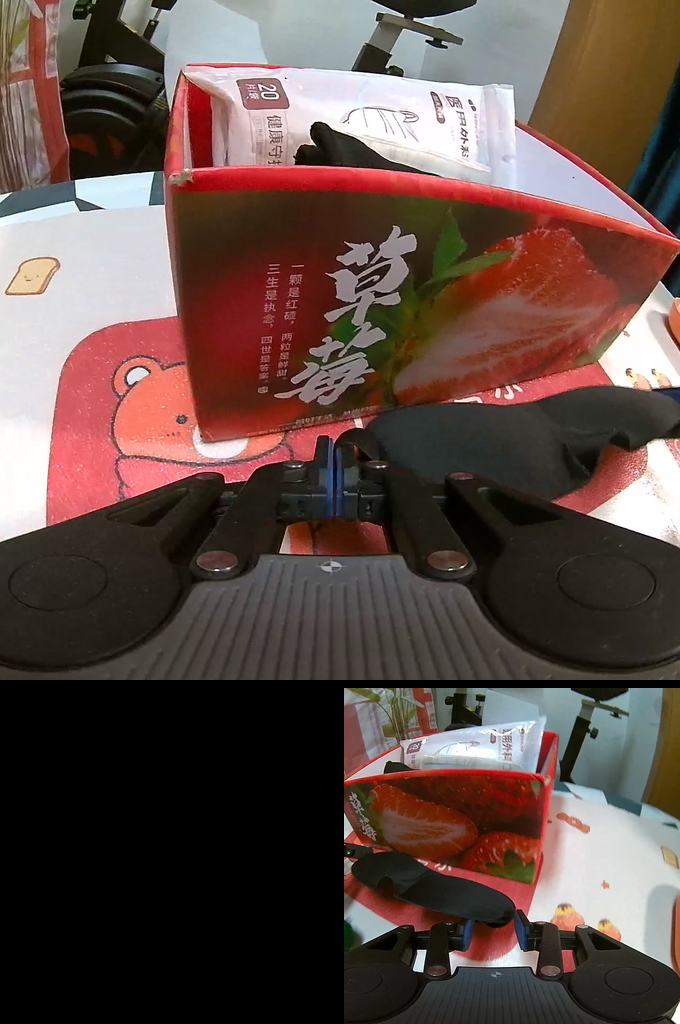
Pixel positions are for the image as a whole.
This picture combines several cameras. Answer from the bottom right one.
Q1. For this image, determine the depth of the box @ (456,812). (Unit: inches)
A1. 6.7 inches

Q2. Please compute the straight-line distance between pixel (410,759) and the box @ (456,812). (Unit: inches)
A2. 9.1 inches

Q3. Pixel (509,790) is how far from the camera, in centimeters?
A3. 14.2 centimeters

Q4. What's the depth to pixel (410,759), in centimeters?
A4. 29.3 centimeters

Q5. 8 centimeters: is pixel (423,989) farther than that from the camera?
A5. nope

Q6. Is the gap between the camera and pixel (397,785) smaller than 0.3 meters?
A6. yep

